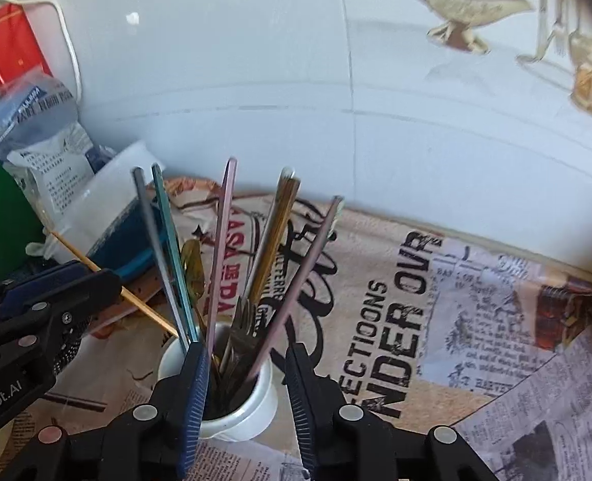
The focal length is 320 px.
Prompt: What distance is the spot at pixel (274, 245) from the camera at?
Response: The depth of the spot at pixel (274, 245) is 20.0 cm.

Prompt: is the spot at pixel (64, 210) closer than 60 cm to the camera
Return a boolean.
Response: true

Prompt: Is the spot at pixel (9, 132) at less than 10 cm from the camera? Return a boolean.
Response: false

Prompt: How far apart, point to point, are the spot at pixel (274, 245) and the spot at pixel (9, 132)?
Response: The segment joining the spot at pixel (274, 245) and the spot at pixel (9, 132) has a length of 31.7 cm.

